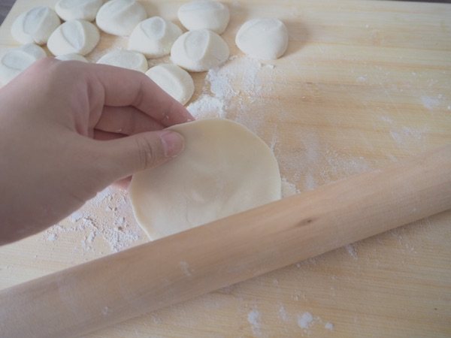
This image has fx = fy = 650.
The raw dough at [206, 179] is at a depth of 38 centimetres.
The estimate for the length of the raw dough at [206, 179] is 9 centimetres.
